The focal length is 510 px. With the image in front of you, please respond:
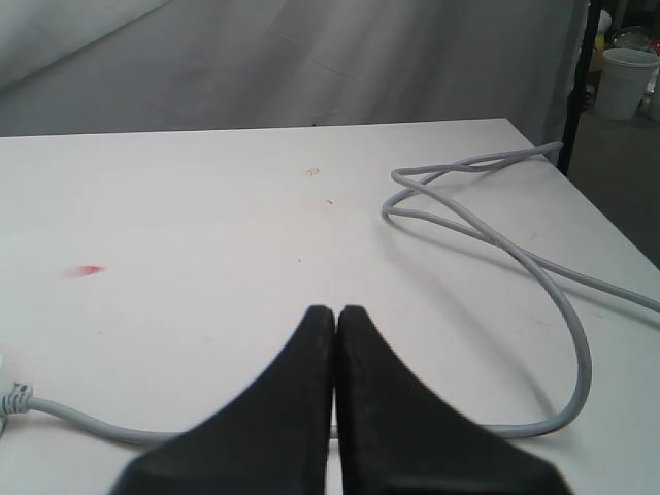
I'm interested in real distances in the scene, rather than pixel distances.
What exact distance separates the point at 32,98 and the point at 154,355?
0.74 metres

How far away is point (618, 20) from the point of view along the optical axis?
9.335ft

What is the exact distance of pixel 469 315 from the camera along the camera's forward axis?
38.5 cm

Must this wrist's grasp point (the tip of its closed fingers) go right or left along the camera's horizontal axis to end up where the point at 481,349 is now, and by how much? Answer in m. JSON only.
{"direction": "right", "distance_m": 0.105}

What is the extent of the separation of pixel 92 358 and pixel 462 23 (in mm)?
826

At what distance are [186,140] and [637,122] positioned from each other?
2.48 meters

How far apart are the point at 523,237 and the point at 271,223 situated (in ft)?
0.77

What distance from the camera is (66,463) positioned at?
287 millimetres

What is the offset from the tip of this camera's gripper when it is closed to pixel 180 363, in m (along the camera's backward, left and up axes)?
(-0.227, 0.102, -0.060)

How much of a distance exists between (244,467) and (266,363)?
302 millimetres

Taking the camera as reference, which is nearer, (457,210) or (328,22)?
(457,210)

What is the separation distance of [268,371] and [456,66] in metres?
0.96

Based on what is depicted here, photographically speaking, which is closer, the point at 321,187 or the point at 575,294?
the point at 575,294

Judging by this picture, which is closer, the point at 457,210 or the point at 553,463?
the point at 553,463

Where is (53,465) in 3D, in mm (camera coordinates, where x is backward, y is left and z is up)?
(-286, 154, -134)

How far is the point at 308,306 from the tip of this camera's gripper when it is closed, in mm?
275

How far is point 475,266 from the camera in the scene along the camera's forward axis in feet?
1.42

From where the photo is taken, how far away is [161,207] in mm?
512

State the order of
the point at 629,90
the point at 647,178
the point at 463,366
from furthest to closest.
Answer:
1. the point at 629,90
2. the point at 647,178
3. the point at 463,366

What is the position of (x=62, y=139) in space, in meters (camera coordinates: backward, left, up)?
(-0.647, 0.336, 0.108)

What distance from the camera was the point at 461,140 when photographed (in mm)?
644

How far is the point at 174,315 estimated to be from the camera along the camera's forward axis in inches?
15.17

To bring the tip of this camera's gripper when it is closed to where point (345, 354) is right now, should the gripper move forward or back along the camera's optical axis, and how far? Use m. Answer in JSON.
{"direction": "back", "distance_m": 0.026}

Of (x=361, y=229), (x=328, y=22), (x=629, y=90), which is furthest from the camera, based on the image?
(x=629, y=90)

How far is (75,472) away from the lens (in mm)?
283

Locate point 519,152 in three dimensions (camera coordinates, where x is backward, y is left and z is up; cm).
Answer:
(-59.1, -22.0, 8.4)

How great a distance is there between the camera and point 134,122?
0.94 m
